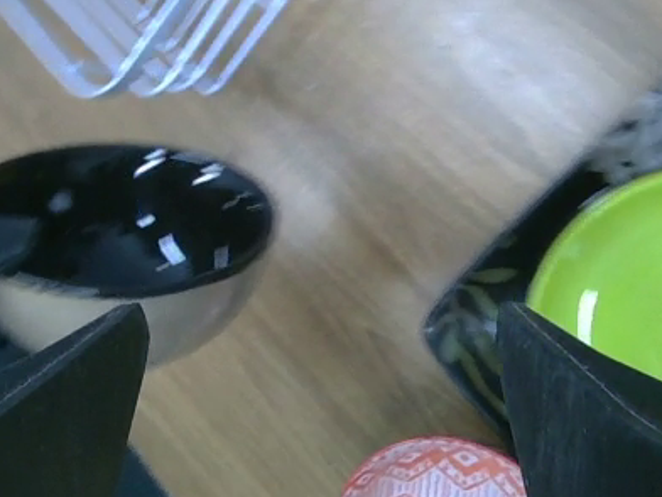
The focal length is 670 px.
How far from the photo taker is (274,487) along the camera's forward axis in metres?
0.41

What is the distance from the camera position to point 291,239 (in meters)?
0.40

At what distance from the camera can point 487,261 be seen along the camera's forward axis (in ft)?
1.07

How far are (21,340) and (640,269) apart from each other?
0.783 ft

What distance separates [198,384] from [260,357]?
51mm

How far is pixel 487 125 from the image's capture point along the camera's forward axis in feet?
1.14

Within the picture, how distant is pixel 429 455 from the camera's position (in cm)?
34.8

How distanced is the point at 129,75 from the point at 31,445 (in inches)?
9.40

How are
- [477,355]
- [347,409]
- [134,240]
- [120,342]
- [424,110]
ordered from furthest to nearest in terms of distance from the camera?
[347,409] > [424,110] > [477,355] > [134,240] > [120,342]

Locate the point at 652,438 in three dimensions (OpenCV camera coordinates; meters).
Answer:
(0.036, 0.021, 0.073)

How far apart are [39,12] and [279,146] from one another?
0.725ft

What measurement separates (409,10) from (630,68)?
0.12m

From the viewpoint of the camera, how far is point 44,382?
10.1 cm

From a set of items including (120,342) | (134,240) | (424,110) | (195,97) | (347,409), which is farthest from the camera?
(195,97)

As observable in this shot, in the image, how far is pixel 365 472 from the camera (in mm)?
330

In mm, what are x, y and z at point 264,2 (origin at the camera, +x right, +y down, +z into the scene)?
(-40, -148, 396)

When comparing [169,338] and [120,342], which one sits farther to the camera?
[169,338]

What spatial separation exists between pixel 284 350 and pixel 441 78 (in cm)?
18.3

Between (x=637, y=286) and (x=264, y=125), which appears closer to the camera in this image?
(x=637, y=286)

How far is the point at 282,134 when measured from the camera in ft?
1.30

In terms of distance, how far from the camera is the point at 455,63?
0.35 m

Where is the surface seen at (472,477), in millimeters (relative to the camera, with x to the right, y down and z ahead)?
(74, 120, 350)

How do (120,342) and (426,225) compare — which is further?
(426,225)
